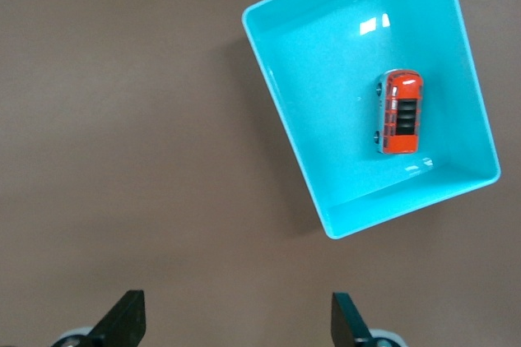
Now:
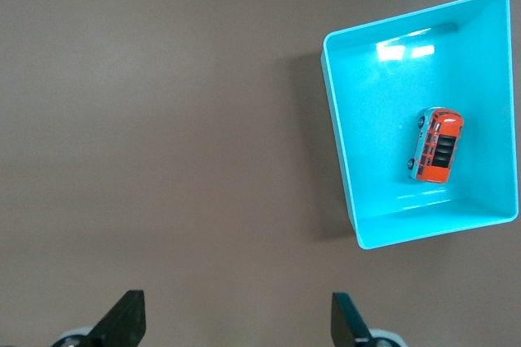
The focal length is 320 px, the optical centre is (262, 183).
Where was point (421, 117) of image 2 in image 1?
[378, 84]
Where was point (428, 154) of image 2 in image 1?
[390, 123]
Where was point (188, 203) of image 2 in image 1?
[150, 218]
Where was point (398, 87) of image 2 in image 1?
[347, 56]
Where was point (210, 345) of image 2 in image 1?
out of view
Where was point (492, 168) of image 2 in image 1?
[465, 127]
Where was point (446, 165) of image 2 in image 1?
[412, 132]
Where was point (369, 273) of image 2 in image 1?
[355, 262]
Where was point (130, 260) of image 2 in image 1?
[104, 286]
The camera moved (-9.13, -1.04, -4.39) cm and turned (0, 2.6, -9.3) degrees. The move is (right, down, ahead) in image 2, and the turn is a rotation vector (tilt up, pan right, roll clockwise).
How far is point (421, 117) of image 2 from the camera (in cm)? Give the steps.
In image 1: (378, 84)
Lens distortion: small
With the camera's turn undone = (378, 84) rotated by (0, -2.6, 9.3) degrees = (376, 104)
Parallax in x = 376 - 421 = -45 px
Pixels from centre = 376 - 262 = 114 px
Depth = (focal length * move right - pixels from centre * move ahead) / parallax = (320 * (-9.13) - 114 * (-4.39)) / (-45) = (-2921.6 - (-500.46)) / (-45) = -2421.14 / (-45) = 53.8 cm
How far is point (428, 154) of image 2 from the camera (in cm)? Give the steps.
In image 1: (390, 123)
Lens distortion: small
With the camera's turn undone = (390, 123) rotated by (0, -2.6, 9.3) degrees = (381, 144)
Parallax in x = 381 - 428 = -47 px
Pixels from centre = 381 - 262 = 119 px
Depth = (focal length * move right - pixels from centre * move ahead) / parallax = (320 * (-9.13) - 119 * (-4.39)) / (-47) = (-2921.6 - (-522.41)) / (-47) = -2399.19 / (-47) = 51.0 cm
